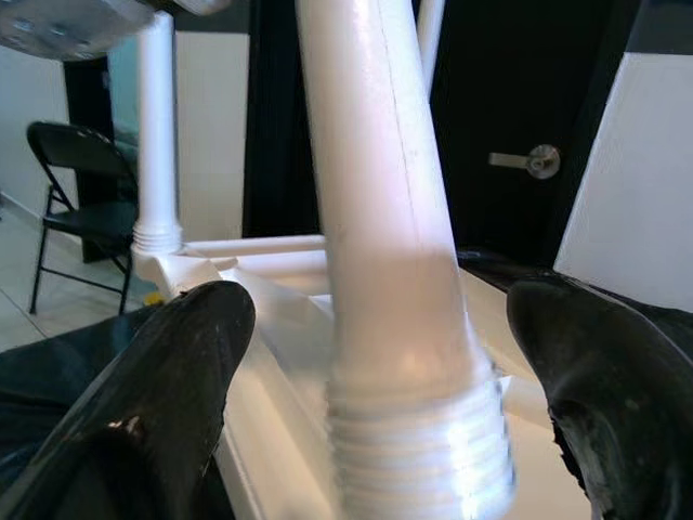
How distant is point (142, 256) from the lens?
0.493 m

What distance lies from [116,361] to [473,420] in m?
0.066

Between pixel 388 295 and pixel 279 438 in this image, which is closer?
pixel 388 295

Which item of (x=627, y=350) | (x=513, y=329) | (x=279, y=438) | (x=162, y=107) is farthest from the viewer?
(x=162, y=107)

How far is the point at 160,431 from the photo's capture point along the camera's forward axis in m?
0.061

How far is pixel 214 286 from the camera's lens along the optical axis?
91 mm

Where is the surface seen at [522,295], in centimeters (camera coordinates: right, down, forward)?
(3.6, 0.9, 8.9)

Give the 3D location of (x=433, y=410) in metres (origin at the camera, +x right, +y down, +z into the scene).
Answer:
(0.017, 0.031, 0.085)

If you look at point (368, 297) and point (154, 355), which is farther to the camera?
point (368, 297)

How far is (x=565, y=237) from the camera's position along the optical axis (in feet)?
2.429

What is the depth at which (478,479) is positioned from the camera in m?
0.084

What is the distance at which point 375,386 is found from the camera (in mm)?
88

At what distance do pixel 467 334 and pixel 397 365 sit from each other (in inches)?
0.70

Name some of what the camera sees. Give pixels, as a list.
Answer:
- folding chair (85, 150)

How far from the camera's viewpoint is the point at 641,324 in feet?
0.222

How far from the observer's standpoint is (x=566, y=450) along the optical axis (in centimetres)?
8.0

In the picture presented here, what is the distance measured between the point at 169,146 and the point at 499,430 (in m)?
0.475
